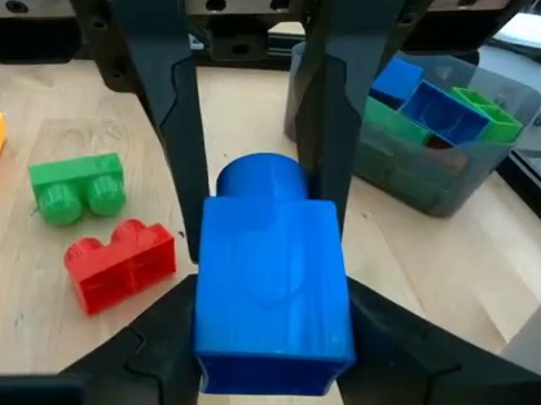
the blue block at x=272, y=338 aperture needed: 0.031 m
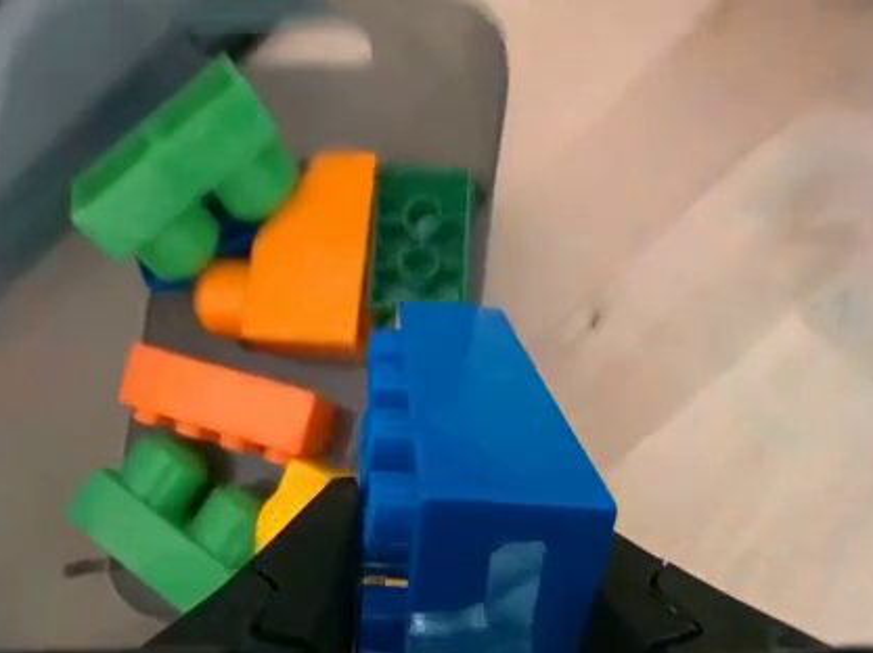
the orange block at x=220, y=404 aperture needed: 0.022 m
